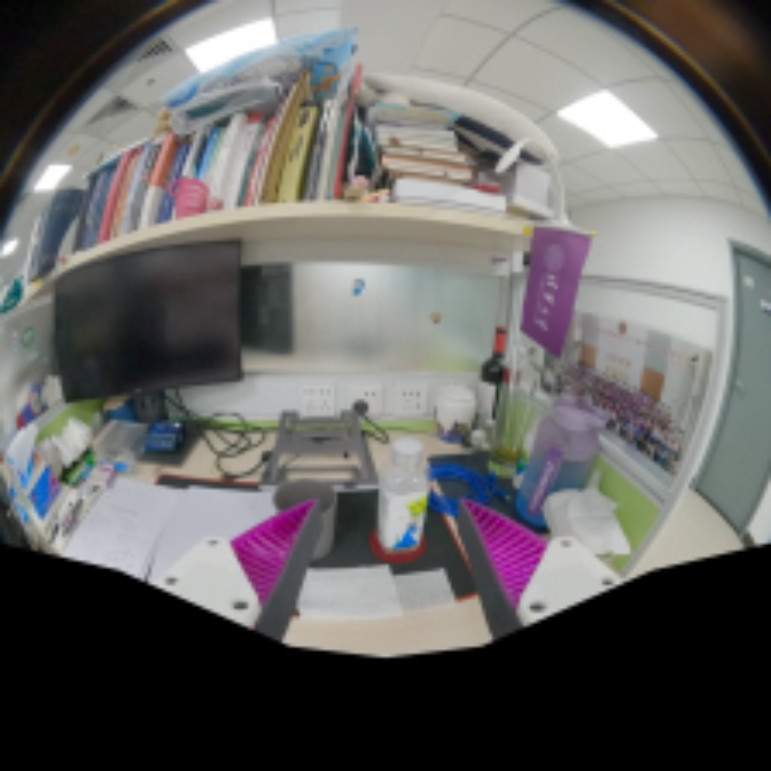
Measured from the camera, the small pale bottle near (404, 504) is 35.8 cm away.
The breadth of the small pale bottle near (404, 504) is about 6.1 cm.
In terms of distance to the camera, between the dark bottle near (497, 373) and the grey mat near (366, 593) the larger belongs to the dark bottle.
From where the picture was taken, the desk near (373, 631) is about 26.6 cm away.
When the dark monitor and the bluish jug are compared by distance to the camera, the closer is the bluish jug.
